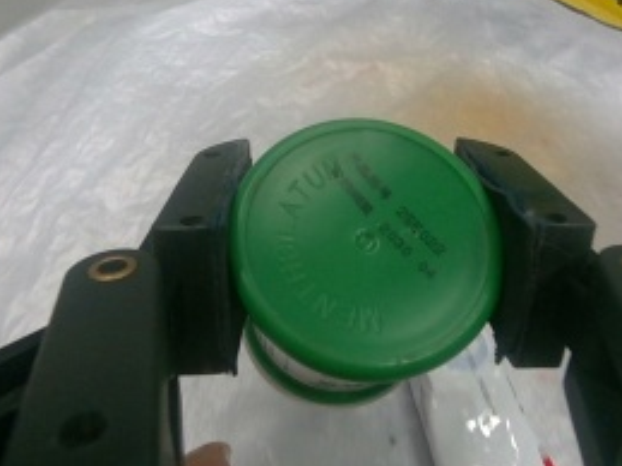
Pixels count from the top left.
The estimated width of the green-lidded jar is 0.05 metres.
